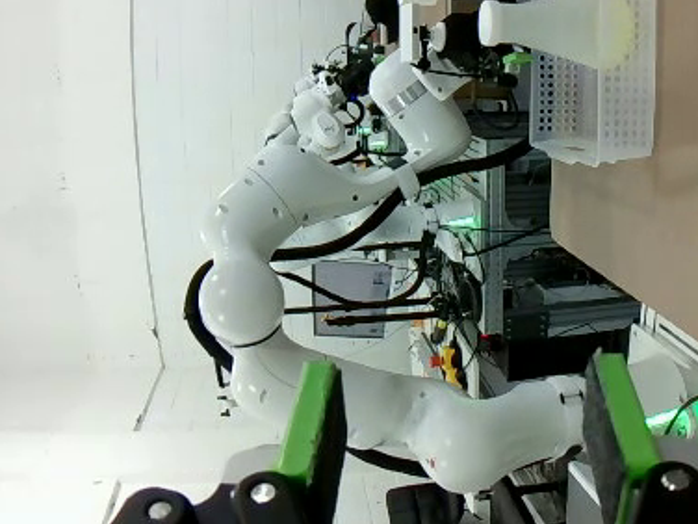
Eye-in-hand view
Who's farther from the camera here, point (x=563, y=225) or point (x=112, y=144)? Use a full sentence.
Comparing how far point (x=563, y=225) and point (x=112, y=144) are from the camera, the farther is point (x=112, y=144).
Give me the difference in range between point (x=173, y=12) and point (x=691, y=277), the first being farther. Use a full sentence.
The difference in camera distance, point (x=173, y=12) minus point (x=691, y=277), is 3.42 metres.
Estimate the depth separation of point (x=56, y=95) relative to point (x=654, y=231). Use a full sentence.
The camera's distance to point (x=56, y=95) is greater than its distance to point (x=654, y=231) by 3.40 metres.
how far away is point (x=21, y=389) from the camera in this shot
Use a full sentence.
In camera coordinates, point (x=21, y=389) has a depth of 4.28 metres.
